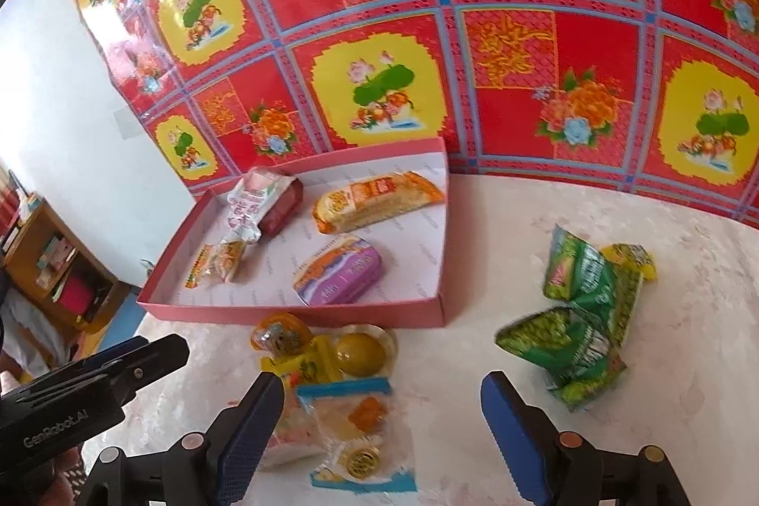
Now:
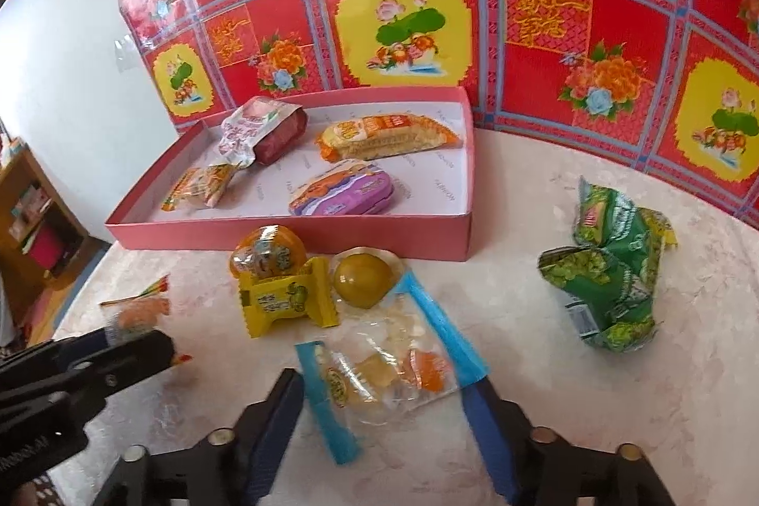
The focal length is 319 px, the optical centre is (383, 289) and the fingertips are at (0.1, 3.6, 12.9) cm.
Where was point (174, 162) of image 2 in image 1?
[190, 235]
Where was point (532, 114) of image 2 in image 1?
[513, 154]
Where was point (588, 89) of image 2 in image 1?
[564, 121]
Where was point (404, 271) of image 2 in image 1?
[392, 343]
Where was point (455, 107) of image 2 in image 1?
[439, 157]
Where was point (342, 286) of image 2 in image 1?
[340, 362]
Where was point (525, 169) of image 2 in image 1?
[505, 218]
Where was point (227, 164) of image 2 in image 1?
[237, 241]
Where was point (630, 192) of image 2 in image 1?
[613, 223]
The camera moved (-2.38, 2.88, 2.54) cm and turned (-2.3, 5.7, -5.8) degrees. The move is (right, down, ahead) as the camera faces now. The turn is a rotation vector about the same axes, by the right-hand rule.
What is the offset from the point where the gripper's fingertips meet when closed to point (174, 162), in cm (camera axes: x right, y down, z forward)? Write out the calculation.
Same point in image 1: (190, 235)
Lens distortion: too large to triangulate
Estimated depth ≈ 22.9 cm
Right of the camera ≈ -19.2 cm
Down from the camera ≈ -11.6 cm
Offset = (right, down, depth) − fingertips = (-19.2, -11.6, 22.9) − (0.1, 3.6, 12.9) = (-19.3, -15.2, 10.0) cm
Between the fingers? no
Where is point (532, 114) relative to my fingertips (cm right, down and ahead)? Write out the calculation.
Same point in image 1: (513, 154)
Lens distortion: too large to triangulate
Estimated depth ≈ 19.5 cm
Right of the camera ≈ 11.2 cm
Down from the camera ≈ -13.2 cm
Offset = (right, down, depth) − fingertips = (11.2, -13.2, 19.5) − (0.1, 3.6, 12.9) = (11.1, -16.8, 6.6) cm
Between the fingers? no
